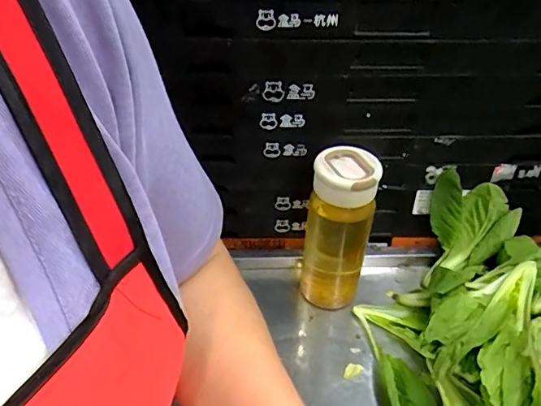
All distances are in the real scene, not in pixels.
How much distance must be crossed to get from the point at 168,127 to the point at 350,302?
0.397m

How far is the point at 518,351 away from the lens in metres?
0.453

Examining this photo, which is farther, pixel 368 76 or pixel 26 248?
pixel 368 76

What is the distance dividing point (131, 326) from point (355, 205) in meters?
0.325

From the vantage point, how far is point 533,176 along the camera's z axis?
62.5cm

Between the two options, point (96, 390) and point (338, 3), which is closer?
point (96, 390)

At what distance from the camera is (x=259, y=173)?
0.603 m

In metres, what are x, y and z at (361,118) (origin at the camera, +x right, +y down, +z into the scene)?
(0.104, -0.098, 0.564)

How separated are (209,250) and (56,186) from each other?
17.5 cm

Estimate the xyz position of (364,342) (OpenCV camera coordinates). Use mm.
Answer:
(111, 165, 577)

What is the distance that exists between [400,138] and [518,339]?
25.5 cm

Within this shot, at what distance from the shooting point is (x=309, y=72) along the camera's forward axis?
0.524m

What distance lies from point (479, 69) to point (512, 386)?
32.7 cm

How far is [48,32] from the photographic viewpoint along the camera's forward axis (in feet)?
0.670

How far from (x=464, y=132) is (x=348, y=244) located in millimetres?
191

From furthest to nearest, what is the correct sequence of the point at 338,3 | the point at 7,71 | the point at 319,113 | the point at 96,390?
1. the point at 319,113
2. the point at 338,3
3. the point at 96,390
4. the point at 7,71

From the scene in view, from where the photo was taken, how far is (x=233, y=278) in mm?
394

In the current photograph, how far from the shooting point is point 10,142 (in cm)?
19.5

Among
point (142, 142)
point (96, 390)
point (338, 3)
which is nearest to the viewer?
point (96, 390)

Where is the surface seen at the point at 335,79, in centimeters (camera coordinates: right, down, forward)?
(7.1, -13.5, 53.7)

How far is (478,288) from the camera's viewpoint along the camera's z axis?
1.745 feet

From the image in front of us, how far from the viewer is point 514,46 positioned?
515 mm

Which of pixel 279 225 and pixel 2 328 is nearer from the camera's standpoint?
pixel 2 328
